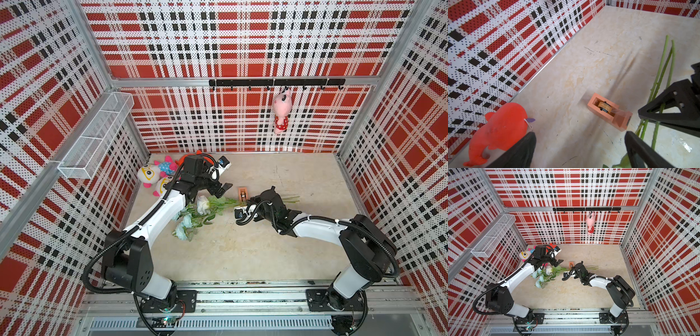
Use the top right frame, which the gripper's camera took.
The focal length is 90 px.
How far should you strafe to line up with the orange-tan dispenser seen at column 609, row 112? Use a full sentence.
The side-to-side move that centers the gripper on the orange-tan dispenser seen at column 609, row 112 is 79 millimetres right.
How far does the hand have to reach forward to get level with the orange-tan dispenser seen at column 609, row 112? Use a full sentence.
Depth-wise, along the approach, the orange-tan dispenser seen at column 609, row 112 lies in front of the fingers by 129 millimetres.
